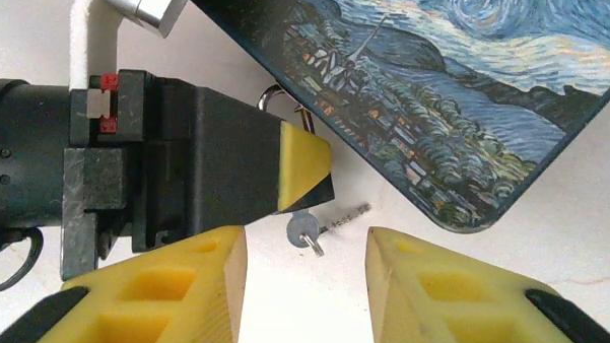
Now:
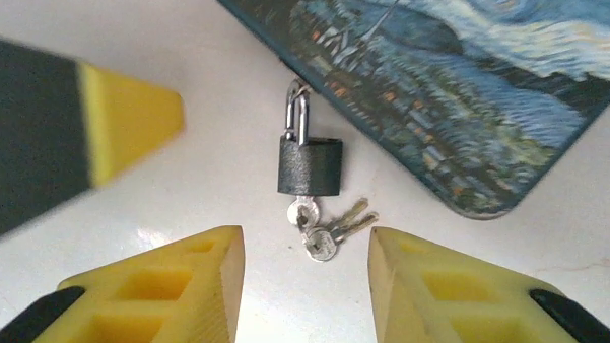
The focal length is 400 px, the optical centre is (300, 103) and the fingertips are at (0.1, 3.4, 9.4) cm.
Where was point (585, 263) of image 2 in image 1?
[596, 275]
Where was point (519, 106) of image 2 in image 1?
[500, 121]
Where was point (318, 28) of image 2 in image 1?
[308, 50]
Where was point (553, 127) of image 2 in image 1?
[534, 141]
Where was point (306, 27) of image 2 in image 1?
[297, 50]
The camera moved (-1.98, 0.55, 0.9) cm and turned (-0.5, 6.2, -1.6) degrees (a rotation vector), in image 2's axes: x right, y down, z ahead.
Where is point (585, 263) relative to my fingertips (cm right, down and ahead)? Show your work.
Same point in image 1: (596, 275)
Lens distortion: small
With the camera's turn undone = (596, 275) rotated by (0.5, -6.2, 1.6) degrees = (528, 266)
Parallax in x = 528 - 585 = -57 px
Pixels from centre = 528 - 300 = 228 px
Depth = (focal length · move right - pixels from centre · move ahead) / parallax = (400 · (-1.98) - 228 · 0.9) / (-57) = (-792 - 205.2) / (-57) = -997.2 / (-57) = 17.5 cm
Right of the camera ≈ 12.6 cm
Down from the camera ≈ 7.1 cm
From the fingertips = (right, down, depth) - fingertips = (12.6, 7.1, 17.5) - (0.1, 3.4, 9.4) = (12.5, 3.7, 8.1) cm
Between the fingers? no
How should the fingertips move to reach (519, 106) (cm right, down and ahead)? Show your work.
Same point in image 1: (500, 121)
Lens distortion: small
With the camera's turn undone = (500, 121) rotated by (0.5, -6.2, 1.6) degrees = (448, 121)
Parallax in x = 448 - 519 = -71 px
Pixels from centre = 448 - 300 = 148 px
Depth = (focal length · move right - pixels from centre · move ahead) / parallax = (400 · (-1.98) - 148 · 0.9) / (-71) = (-792 - 133.2) / (-71) = -925.2 / (-71) = 13.0 cm
Right of the camera = (x - centre x) · depth / focal length = (519 - 300) · 13.0 / 400 = 7.1 cm
Down from the camera = (y - centre y) · depth / focal length = (106 - 103) · 13.0 / 400 = 0.1 cm
From the fingertips = (right, down, depth) - fingertips = (7.1, 0.1, 13.0) - (0.1, 3.4, 9.4) = (7.0, -3.3, 3.6) cm
Between the fingers? no
